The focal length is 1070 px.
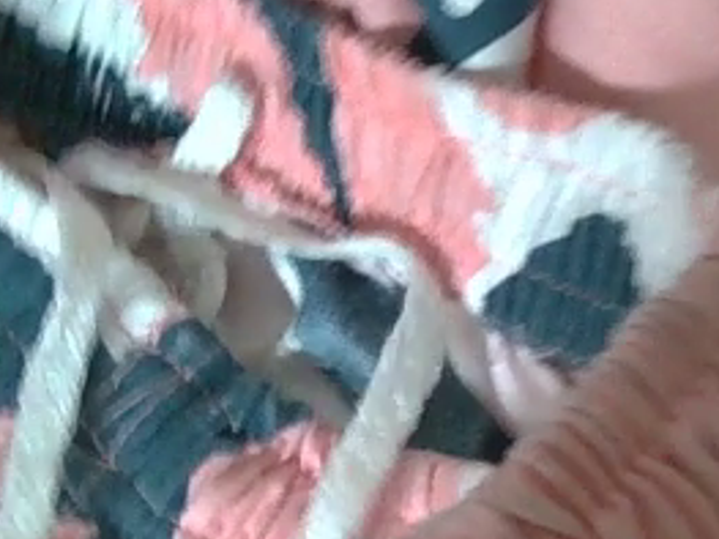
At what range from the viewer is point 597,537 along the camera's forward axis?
0.08 m

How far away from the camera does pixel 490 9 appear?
12.5cm

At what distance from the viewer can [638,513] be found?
7.9 cm

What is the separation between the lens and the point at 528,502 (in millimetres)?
78
